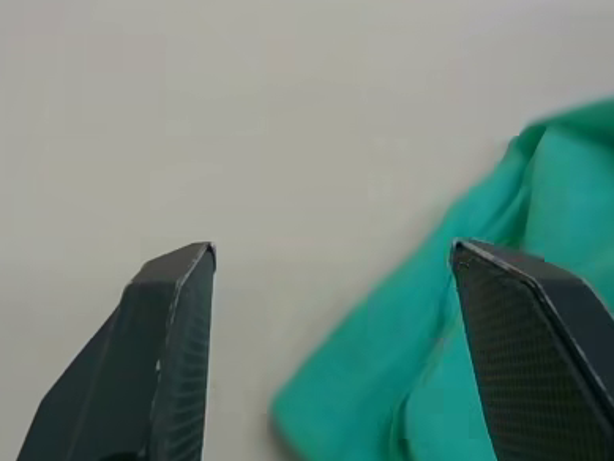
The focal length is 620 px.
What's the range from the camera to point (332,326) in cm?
Roughly 21.0 cm.
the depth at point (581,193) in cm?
Its depth is about 22.3 cm.
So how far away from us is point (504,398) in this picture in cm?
Roughly 8.2 cm.
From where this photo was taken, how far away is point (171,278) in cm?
Close to 7.6 cm.
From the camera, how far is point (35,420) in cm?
It's roughly 6.4 cm from the lens.
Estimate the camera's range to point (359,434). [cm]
17.5 cm.
